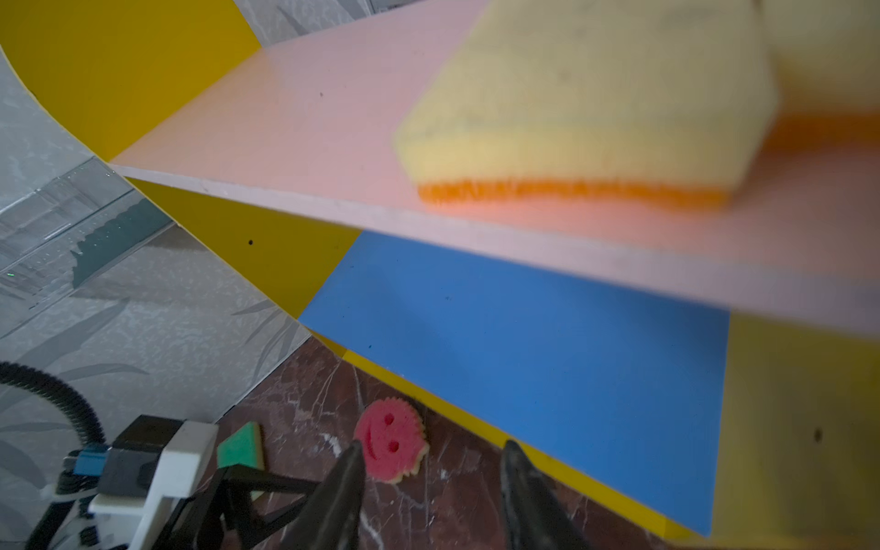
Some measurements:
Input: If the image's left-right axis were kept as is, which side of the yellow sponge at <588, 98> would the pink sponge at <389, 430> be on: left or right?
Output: left
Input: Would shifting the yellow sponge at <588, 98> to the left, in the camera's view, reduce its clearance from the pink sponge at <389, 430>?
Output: yes
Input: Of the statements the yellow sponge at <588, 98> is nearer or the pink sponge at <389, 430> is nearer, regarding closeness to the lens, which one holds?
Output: the yellow sponge is nearer
